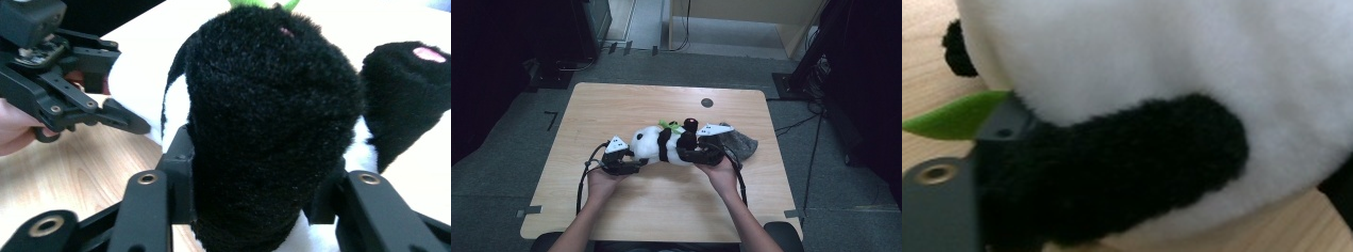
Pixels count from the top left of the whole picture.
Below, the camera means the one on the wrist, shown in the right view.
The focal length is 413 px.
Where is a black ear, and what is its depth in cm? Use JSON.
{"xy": [1121, 175], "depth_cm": 8.7}
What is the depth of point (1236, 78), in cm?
8.5
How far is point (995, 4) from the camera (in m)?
0.09
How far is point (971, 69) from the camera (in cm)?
15.7
